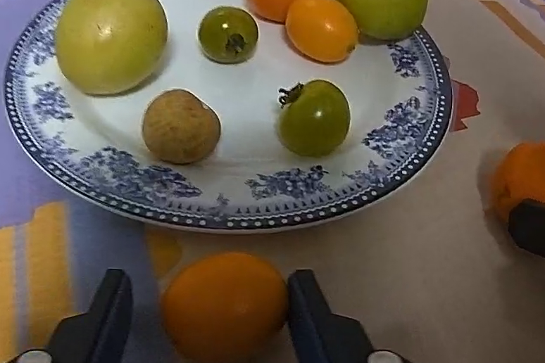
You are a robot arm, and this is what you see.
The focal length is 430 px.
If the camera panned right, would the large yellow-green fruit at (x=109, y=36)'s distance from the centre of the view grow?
Yes.
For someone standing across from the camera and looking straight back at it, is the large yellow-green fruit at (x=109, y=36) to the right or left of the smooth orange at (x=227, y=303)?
Right.
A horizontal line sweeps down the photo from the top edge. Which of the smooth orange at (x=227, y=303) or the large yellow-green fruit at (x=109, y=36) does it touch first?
The large yellow-green fruit.
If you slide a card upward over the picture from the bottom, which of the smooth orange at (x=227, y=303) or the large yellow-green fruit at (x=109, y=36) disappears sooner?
The smooth orange.
